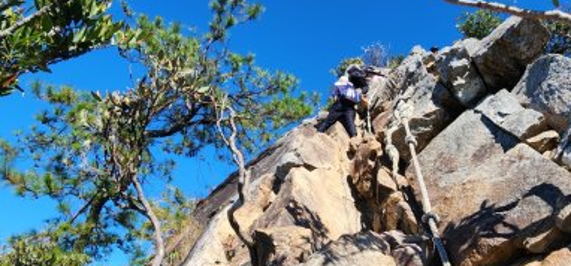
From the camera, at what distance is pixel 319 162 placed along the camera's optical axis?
29.3ft

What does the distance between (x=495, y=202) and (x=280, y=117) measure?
7.62 metres

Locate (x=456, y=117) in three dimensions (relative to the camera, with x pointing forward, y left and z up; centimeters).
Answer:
(788, -290, 26)

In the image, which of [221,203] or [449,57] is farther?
[221,203]

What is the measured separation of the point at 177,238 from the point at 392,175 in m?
5.98

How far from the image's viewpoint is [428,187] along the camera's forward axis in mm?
6479

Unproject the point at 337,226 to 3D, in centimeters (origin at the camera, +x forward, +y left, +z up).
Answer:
(734, -80, -144)

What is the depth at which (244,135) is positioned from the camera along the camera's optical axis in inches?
476

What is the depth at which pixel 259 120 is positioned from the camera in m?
12.1

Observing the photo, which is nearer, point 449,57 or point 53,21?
point 53,21

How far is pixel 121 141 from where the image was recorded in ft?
24.9

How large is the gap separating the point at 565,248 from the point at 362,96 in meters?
8.43

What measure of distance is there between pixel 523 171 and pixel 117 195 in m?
5.89

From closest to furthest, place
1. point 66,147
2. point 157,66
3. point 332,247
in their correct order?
1. point 332,247
2. point 157,66
3. point 66,147

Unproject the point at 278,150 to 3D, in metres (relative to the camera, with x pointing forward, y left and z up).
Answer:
(12.32, 0.16, -0.44)

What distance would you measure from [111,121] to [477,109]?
5.43m

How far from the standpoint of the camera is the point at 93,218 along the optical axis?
407 inches

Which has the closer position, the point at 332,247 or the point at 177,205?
the point at 332,247

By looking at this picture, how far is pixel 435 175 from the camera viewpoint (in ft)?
21.8

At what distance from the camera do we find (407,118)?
795cm

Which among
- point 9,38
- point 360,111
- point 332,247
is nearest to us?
point 9,38

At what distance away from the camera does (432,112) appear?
26.1 ft

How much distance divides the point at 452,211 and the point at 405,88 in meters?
5.07
